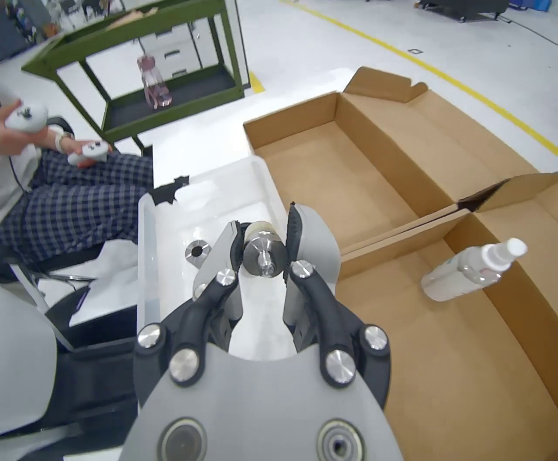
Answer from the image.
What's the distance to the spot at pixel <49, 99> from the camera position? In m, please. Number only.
2.490

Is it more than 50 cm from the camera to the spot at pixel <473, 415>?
No

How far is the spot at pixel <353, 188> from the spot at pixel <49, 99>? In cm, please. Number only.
398.1

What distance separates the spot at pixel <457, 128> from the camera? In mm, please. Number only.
406

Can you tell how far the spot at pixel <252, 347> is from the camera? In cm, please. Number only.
27.6

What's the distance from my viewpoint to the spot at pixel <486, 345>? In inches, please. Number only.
8.8

